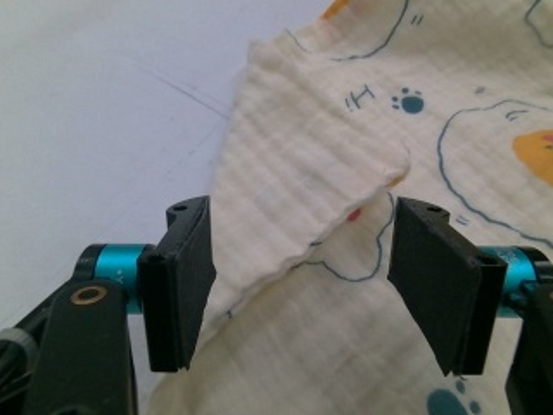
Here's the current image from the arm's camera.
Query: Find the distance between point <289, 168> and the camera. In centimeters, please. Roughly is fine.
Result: 15 cm.
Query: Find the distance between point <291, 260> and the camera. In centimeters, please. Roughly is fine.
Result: 12 cm.
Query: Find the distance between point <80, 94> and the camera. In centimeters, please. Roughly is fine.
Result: 19 cm.
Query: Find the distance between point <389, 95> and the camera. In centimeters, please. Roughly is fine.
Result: 18 cm.
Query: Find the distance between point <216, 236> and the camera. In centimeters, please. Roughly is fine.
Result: 13 cm.
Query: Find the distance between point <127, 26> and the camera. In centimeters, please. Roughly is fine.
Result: 23 cm.
